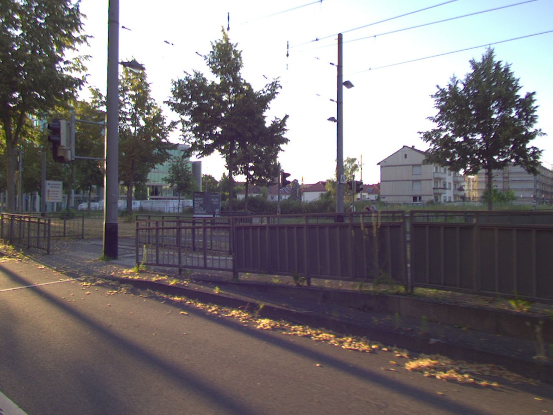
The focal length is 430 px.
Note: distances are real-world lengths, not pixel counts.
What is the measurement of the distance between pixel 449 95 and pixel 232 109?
44.3ft

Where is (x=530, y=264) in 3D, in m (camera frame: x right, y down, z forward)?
(2.47, 0.53, 4.35)

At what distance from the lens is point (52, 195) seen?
194 feet

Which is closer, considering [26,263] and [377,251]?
[377,251]

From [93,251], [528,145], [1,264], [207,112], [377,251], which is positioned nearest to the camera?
[377,251]

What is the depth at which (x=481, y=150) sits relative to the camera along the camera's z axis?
26.9 m

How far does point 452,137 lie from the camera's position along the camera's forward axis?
26096 millimetres

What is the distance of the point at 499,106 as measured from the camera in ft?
81.0

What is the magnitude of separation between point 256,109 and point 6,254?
44.1 feet

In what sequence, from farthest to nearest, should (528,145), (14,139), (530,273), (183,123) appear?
(528,145), (183,123), (14,139), (530,273)

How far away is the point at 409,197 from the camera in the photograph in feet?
266

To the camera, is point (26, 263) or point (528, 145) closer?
point (26, 263)

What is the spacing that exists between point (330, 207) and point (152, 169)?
73.6ft

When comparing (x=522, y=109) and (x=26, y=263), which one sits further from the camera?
(x=522, y=109)

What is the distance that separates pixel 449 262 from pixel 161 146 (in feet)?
91.9

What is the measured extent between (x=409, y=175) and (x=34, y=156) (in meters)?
62.6

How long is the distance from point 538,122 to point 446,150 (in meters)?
5.37

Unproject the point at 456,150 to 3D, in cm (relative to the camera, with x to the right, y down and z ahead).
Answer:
(1177, -366, 2887)

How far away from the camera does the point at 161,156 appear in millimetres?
29532

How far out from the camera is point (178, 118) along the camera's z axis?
80.6ft

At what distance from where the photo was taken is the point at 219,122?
22177 millimetres

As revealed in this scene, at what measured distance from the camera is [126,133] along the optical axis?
100 ft

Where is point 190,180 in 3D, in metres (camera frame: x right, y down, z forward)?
(-9.09, -2.82, 44.92)
